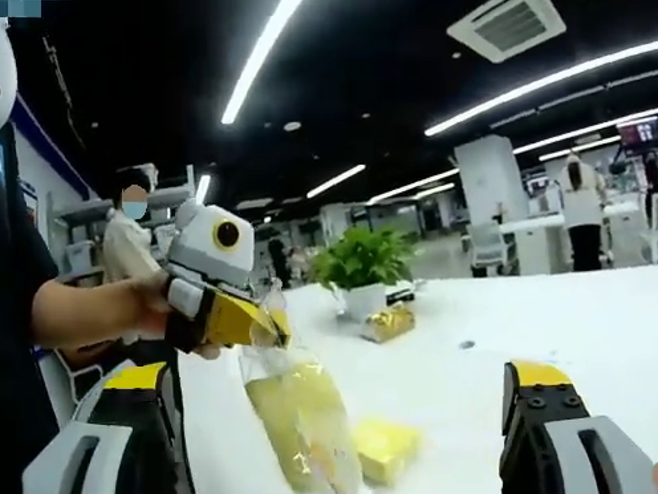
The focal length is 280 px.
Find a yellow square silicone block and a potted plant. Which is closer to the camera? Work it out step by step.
Yellow square silicone block: pixel (385, 445), depth ~ 27.5 cm
Potted plant: pixel (365, 262), depth ~ 89.5 cm
Comparison: 27.5 < 89.5
Answer: yellow square silicone block
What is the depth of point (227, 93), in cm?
248.7
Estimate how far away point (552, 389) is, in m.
0.066
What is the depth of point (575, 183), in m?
1.756
